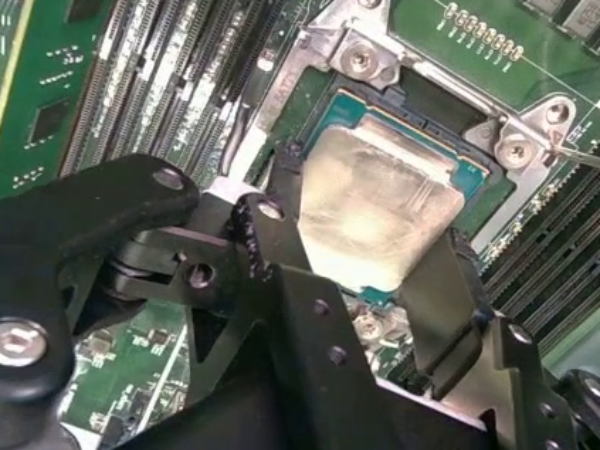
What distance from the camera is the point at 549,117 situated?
0.140m

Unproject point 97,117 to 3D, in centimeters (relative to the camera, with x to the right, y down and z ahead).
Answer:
(-5.1, -2.7, 14.6)

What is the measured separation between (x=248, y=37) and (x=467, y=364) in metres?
0.089

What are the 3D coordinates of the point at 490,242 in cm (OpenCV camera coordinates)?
(5.5, 0.5, 16.1)

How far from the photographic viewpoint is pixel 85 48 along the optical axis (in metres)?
0.128

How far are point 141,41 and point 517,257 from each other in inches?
4.61

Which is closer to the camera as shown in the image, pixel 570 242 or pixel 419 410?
pixel 419 410

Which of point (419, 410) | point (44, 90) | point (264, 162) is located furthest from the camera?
point (264, 162)

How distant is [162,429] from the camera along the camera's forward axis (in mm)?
65

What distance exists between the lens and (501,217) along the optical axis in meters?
0.155

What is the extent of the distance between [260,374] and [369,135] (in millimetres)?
76

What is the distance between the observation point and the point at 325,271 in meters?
0.157

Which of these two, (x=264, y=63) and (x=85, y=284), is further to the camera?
(x=264, y=63)

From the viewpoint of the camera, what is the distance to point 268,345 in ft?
0.276

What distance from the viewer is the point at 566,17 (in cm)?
12.6

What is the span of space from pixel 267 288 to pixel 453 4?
0.081 m

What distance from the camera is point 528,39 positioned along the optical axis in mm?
131

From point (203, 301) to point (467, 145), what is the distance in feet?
0.260

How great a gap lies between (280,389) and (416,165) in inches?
3.16

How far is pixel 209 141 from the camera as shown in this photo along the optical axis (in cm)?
14.9

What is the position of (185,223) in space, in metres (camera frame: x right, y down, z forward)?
(-0.022, 0.000, 0.108)

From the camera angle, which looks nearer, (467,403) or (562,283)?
(467,403)

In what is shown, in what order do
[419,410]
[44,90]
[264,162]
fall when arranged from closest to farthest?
1. [419,410]
2. [44,90]
3. [264,162]
